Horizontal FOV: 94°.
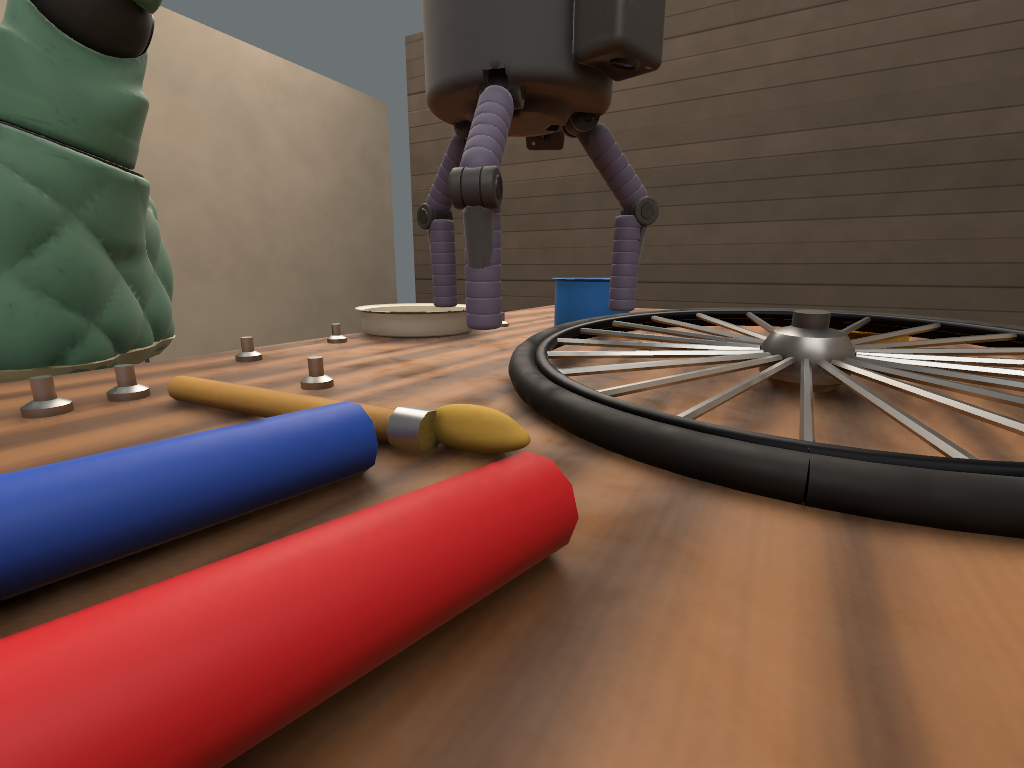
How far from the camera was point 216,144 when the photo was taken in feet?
7.85

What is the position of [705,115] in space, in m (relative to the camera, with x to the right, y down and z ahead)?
(0.872, -1.210, 2.160)

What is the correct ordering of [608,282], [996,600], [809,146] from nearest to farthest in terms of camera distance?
1. [996,600]
2. [608,282]
3. [809,146]

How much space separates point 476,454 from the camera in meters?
0.21

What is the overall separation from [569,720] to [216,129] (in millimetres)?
3040

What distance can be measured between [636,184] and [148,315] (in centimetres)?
72.7

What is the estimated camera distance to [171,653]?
0.07 metres

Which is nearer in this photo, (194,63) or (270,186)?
(194,63)

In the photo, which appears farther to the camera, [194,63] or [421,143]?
[421,143]

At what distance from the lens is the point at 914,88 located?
1813 mm

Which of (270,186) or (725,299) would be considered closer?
(725,299)

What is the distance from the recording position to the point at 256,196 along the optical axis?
8.538ft

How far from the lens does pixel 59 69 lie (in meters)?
0.52

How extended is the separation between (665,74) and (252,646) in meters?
2.69

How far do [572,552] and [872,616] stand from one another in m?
0.07

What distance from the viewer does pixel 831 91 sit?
1.93 metres

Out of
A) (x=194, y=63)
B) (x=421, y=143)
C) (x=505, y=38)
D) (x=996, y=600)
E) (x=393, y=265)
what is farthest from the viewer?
(x=393, y=265)

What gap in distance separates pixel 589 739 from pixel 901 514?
5.31 inches

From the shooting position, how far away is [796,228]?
81.86 inches

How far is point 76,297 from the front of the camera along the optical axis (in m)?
0.53

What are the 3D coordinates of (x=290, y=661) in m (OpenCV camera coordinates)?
(-0.034, 0.043, 0.074)

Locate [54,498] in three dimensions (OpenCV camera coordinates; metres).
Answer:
(-0.111, 0.028, 0.117)

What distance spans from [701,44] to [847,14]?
0.54 m
